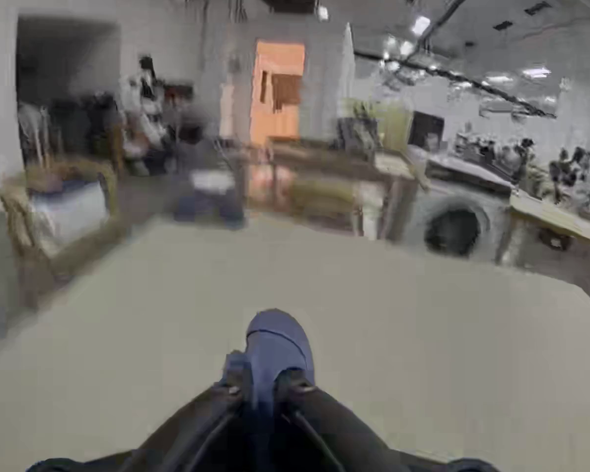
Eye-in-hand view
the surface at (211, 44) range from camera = 4.91 meters
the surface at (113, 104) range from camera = 3.32 meters
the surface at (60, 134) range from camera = 3.02 meters
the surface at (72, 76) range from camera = 3.54 meters
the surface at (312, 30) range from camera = 5.14 meters
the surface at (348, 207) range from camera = 1.78 meters
